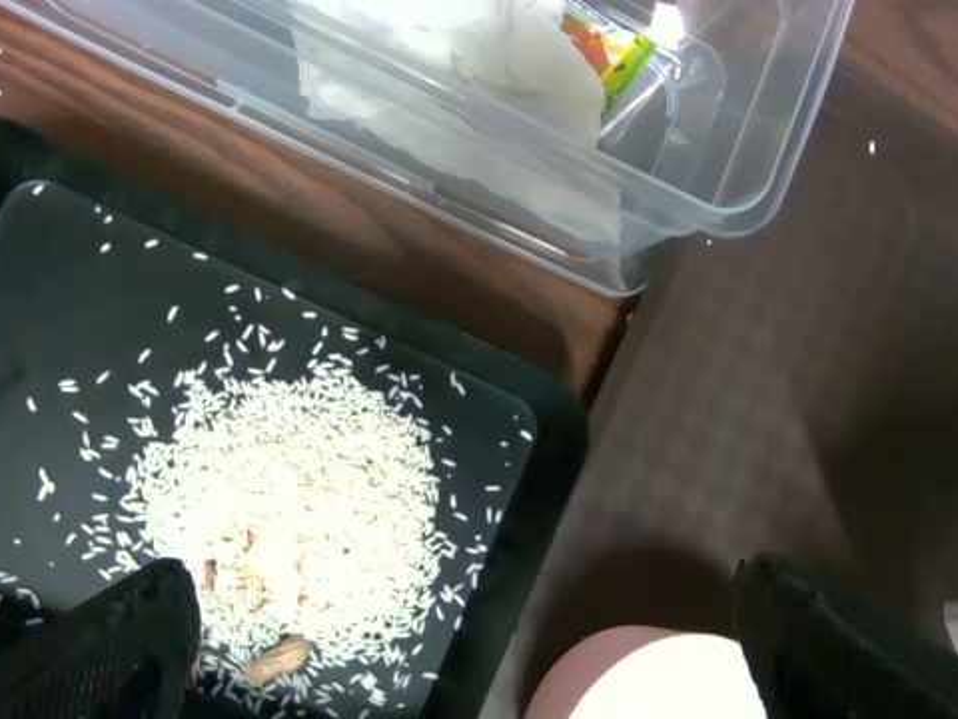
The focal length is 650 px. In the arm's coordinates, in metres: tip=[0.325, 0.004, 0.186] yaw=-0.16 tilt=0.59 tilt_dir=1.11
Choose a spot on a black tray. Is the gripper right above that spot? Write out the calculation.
Black tray: pixel (2, 190)
Going straight down, the gripper lands at: (371, 483)
Gap right in the image ~ -0.155 m
Gap up in the image ~ 0.120 m
Image right, in the arm's axes = (cos(yaw), sin(yaw)) = (cos(-0.16), sin(-0.16)) = (0.987, -0.159)
Image up, in the arm's axes = (-sin(yaw), cos(yaw)) = (0.159, 0.987)
Move = gap right * image right + gap up * image up = -0.155 * (0.987, -0.159) + 0.120 * (0.159, 0.987) = (-0.134, 0.143) m
New position = tip + move = (0.325, 0.004) + (-0.134, 0.143) = (0.191, 0.147) m
Length of the move = sqrt((-0.134)**2 + 0.143**2) = 0.196 m
Lined up (within 0.02 m)? 0.196 >= 0.02, so no
